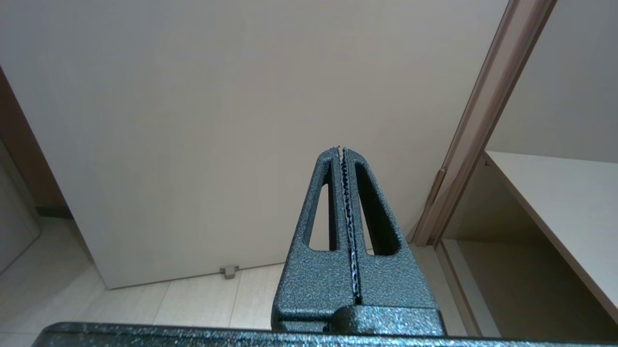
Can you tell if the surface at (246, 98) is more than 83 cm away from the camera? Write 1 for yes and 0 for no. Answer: 0
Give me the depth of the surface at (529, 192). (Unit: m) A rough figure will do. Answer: 0.64 m
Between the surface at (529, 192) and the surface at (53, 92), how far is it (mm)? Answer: 930 mm
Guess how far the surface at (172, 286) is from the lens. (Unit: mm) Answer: 846 mm
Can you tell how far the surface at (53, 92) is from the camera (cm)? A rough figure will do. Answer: 54 cm
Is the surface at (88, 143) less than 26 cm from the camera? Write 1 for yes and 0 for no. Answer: 0
